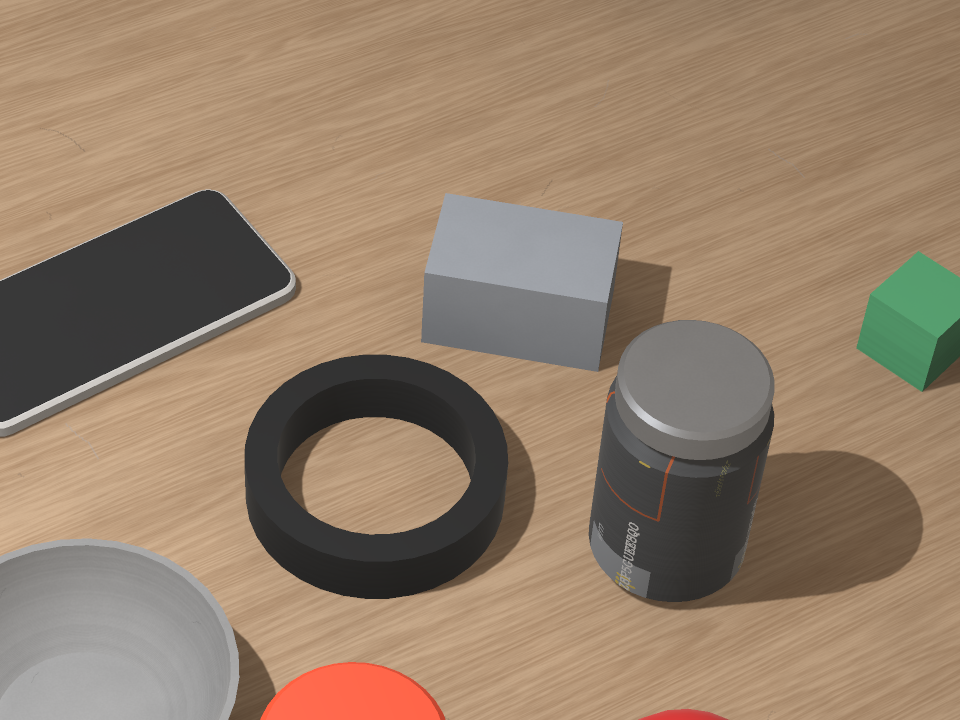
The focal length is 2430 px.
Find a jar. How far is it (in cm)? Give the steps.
Location: (681, 460)
Endpoints: (601, 443), (761, 478)
Apparent size = sqrt((761 - 601)**2 + (478 - 443)**2) = 164 px
Real size ~ 5.9 cm
Depth = focal length * real size / apparent size = 2430 * 5.9 / 164 = 87.4 cm
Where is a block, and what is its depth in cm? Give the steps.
Location: (520, 282)
Endpoints: (426, 266), (612, 297)
Apparent size = sqrt((612 - 426)**2 + (297 - 266)**2) = 189 px
Real size ~ 7.5 cm
Depth = focal length * real size / apparent size = 2430 * 7.5 / 189 = 96.4 cm
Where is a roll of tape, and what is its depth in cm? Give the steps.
Location: (363, 553)
Endpoints: (245, 477), (506, 477)
Apparent size = 506 - 245 = 261 px
Real size ~ 9.9 cm
Depth = focal length * real size / apparent size = 2430 * 9.9 / 261 = 92.2 cm
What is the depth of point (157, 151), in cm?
106.3
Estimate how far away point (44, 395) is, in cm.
96.0
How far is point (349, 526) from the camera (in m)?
0.936
